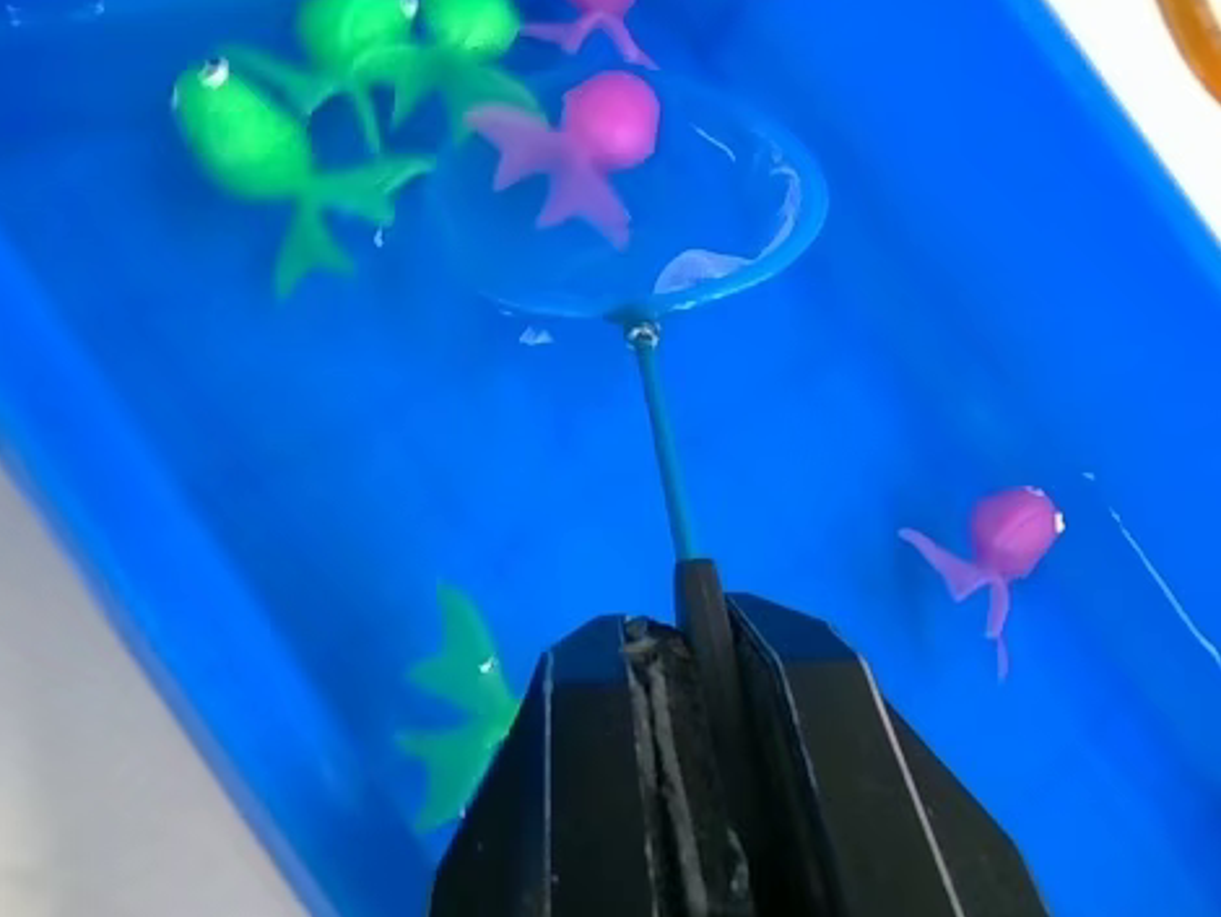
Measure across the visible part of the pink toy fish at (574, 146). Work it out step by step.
Real span ≈ 3.1 cm
Edge pixels: (465, 119), (641, 164)
Apparent span = sqrt((641 - 465)^2 + (164 - 119)^2) = 182 px
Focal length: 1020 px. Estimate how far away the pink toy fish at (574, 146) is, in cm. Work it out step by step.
Depth = focal length * real span / apparent span = 1020 * 3.1 / 182 = 17.4 cm
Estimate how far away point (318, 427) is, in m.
0.168
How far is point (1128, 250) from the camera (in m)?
0.189
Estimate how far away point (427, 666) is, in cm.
16.2
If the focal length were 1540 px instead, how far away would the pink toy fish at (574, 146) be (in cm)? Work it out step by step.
Depth = focal length * real span / apparent span = 1540 * 3.1 / 182 = 26.2 cm
